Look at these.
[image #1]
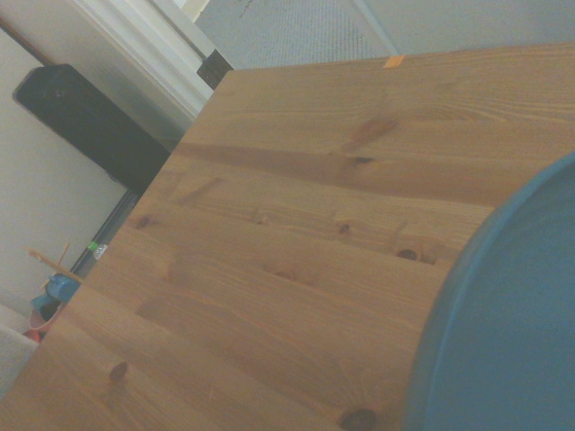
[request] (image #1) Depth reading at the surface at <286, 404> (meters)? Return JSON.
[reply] {"value_m": 0.48}
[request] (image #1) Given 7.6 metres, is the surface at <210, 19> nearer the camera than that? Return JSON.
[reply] {"value": true}
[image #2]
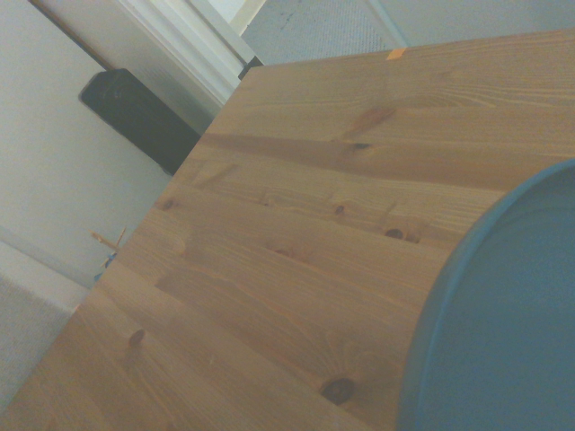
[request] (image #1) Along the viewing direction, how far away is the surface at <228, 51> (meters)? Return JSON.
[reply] {"value_m": 2.98}
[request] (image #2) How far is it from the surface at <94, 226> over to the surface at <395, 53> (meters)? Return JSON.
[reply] {"value_m": 2.12}
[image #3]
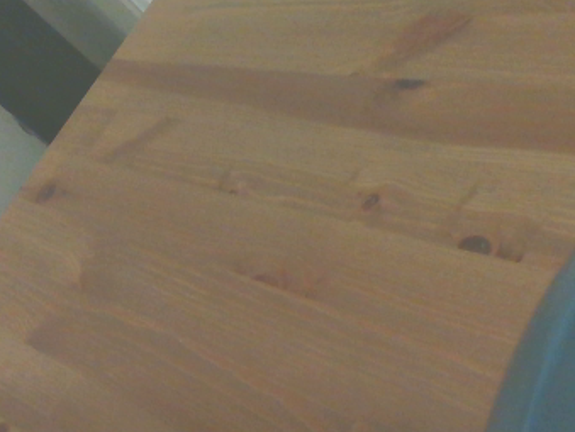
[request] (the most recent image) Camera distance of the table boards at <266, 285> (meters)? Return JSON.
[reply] {"value_m": 0.55}
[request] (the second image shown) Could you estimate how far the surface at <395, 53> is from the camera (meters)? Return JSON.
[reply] {"value_m": 0.61}
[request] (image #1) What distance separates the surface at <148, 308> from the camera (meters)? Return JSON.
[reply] {"value_m": 0.68}
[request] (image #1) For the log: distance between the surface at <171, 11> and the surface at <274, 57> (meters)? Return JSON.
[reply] {"value_m": 0.74}
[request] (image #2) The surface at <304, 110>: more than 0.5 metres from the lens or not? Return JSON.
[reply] {"value": true}
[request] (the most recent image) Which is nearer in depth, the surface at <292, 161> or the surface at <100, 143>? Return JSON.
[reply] {"value": "surface at <292, 161>"}
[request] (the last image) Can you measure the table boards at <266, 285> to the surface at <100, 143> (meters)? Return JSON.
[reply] {"value_m": 0.27}
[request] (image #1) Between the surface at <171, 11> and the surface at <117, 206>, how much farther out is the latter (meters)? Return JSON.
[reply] {"value_m": 0.68}
